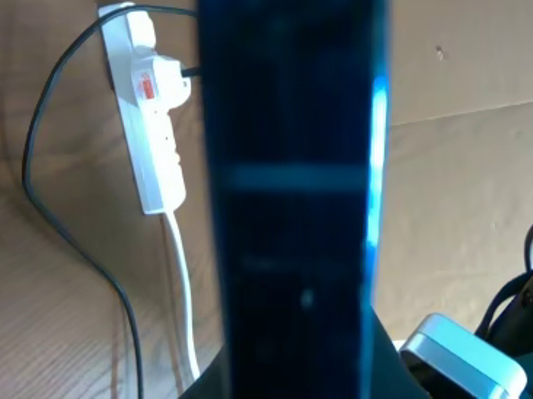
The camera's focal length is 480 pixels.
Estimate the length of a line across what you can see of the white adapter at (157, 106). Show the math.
Physical size ≈ 19.7 cm
Edge pixels: (135, 11), (180, 206)
Size in the image = √((180 − 135)² + (206 − 11)²) = 200 px
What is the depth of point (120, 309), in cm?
40.2
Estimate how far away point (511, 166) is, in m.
0.830
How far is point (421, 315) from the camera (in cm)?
88.9
